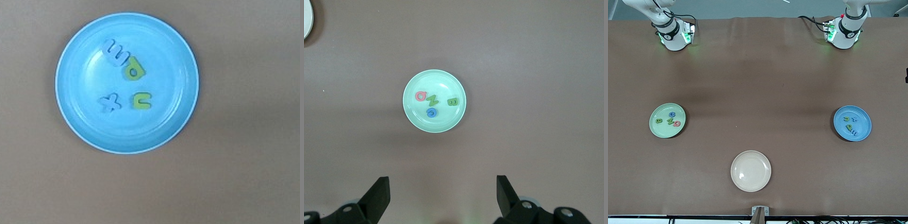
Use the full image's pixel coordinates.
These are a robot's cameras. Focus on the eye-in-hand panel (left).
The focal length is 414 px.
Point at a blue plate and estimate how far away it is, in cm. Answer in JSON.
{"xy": [126, 82], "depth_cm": 59.6}
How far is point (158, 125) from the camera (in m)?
0.602
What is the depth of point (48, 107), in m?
0.614
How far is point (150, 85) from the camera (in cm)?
59.5
